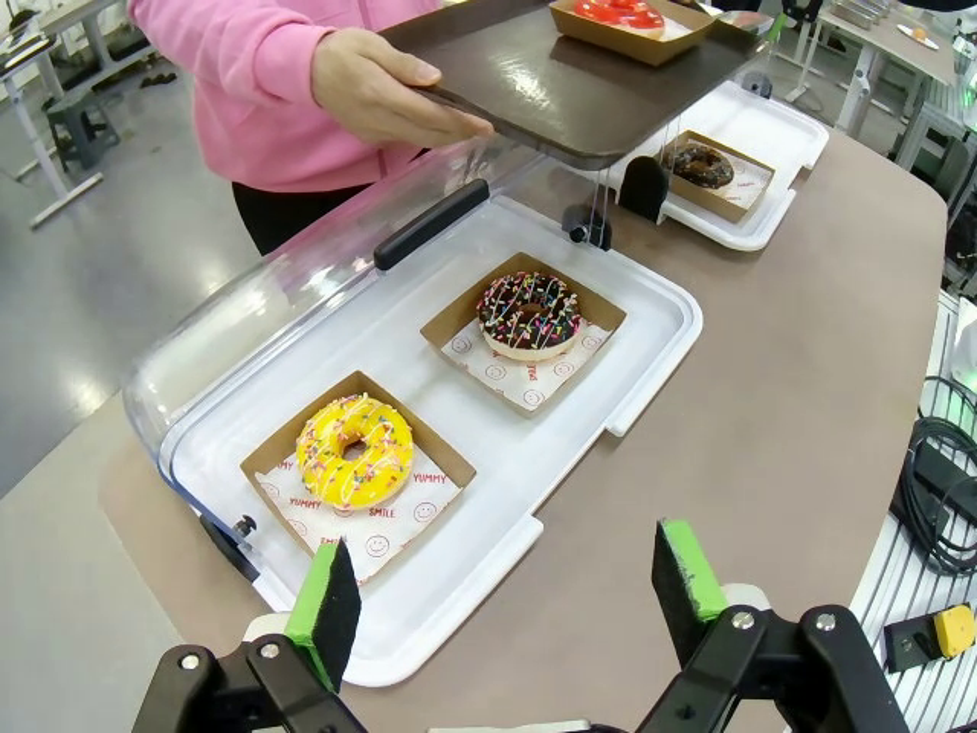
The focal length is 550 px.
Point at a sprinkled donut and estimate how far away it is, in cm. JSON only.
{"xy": [527, 309], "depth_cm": 48.7}
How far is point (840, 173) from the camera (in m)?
0.721
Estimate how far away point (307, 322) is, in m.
0.307
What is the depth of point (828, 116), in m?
2.622
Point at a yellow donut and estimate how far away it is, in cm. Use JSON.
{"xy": [361, 481], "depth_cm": 40.1}
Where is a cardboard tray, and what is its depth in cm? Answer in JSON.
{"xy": [646, 49], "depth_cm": 40.7}
